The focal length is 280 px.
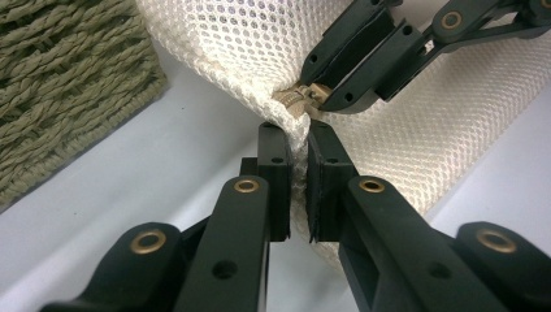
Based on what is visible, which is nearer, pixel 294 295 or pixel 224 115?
pixel 294 295

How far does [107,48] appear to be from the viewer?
114 mm

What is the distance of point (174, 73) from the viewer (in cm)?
16.0

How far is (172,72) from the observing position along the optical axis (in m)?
0.160

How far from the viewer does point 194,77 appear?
160mm

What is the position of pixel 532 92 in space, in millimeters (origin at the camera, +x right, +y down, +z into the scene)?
(146, -36, 159)

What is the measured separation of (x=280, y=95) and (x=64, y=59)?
81 mm

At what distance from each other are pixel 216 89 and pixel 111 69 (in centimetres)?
5.3

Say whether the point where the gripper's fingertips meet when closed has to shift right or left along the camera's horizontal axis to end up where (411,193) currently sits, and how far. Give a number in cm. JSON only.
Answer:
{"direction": "right", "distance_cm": 5.1}

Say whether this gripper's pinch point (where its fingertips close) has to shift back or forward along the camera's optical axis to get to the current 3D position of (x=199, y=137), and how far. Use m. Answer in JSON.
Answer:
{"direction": "forward", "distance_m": 0.034}

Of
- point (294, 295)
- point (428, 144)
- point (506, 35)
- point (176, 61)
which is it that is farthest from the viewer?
point (176, 61)

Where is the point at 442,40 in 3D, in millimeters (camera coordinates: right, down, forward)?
(52, -36, 87)

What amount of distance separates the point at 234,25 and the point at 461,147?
0.378 ft

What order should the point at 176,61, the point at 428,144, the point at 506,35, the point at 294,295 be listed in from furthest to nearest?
1. the point at 176,61
2. the point at 428,144
3. the point at 294,295
4. the point at 506,35

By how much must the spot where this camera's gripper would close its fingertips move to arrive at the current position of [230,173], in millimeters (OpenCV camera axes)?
(-26, 13, 26)

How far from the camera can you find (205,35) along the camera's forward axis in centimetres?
9.6

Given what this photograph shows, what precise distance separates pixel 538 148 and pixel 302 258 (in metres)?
0.144

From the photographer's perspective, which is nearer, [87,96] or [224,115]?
[87,96]

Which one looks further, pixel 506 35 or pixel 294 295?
pixel 294 295

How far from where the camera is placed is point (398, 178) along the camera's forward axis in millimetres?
118

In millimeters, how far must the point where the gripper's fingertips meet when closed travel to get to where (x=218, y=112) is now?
58

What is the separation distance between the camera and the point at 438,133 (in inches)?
5.43

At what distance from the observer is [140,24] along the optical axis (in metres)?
0.115

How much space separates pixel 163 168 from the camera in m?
0.132

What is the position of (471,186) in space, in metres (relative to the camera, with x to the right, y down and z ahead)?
(0.096, 0.015, 0.138)

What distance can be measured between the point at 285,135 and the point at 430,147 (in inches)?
3.27

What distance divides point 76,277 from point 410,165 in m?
0.142
